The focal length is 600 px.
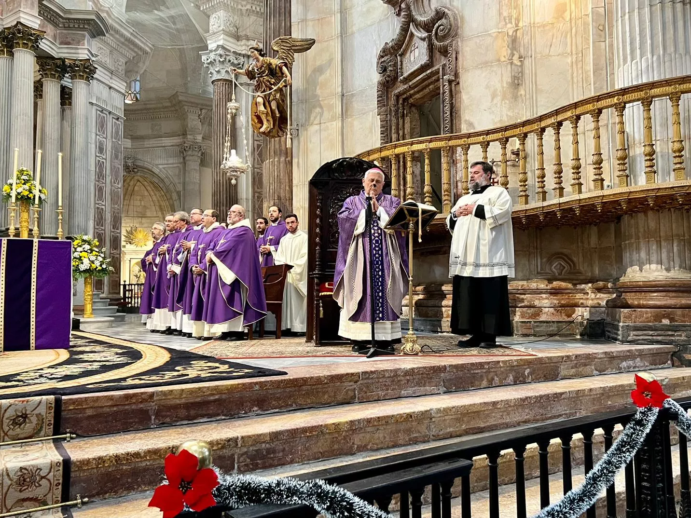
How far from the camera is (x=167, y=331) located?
9327 millimetres

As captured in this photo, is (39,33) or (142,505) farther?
(39,33)

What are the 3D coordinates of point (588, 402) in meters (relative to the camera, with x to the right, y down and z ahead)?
(1.89, 1.12, 4.68)

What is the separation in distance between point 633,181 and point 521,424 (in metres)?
3.69

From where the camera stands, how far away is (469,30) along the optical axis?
344 inches

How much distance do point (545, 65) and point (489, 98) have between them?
841 mm

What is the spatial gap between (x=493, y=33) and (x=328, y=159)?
3.84 m

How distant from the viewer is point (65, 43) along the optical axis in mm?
16147

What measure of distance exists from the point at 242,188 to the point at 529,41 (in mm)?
9455

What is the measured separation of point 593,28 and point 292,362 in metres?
5.84

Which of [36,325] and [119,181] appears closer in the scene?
[36,325]

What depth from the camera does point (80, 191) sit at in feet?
53.5

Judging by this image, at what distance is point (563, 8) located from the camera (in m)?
7.93

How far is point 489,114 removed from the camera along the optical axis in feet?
27.7

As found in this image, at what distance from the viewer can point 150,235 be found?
1034 inches

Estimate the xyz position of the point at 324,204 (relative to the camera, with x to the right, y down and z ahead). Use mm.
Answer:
(-248, -642, 7081)

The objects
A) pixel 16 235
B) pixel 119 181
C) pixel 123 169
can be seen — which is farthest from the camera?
pixel 123 169

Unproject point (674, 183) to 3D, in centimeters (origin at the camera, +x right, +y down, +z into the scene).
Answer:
(315, -72, 574)

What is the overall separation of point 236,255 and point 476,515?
4.95m

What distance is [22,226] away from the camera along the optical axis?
6691 millimetres

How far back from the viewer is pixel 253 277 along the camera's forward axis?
7516 millimetres

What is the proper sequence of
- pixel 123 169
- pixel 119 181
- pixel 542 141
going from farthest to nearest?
pixel 123 169, pixel 119 181, pixel 542 141

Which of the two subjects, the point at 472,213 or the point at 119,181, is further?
the point at 119,181
